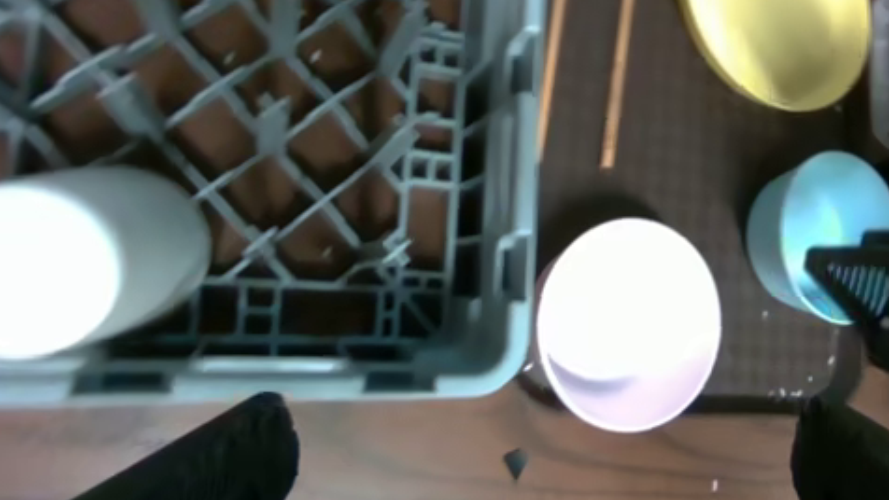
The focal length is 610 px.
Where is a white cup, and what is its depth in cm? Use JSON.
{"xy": [38, 260], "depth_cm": 19.2}
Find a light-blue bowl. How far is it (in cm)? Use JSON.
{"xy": [830, 228], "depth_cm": 41.8}
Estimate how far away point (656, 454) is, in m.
0.398
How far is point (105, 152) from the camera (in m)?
0.284
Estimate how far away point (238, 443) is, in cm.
7.9
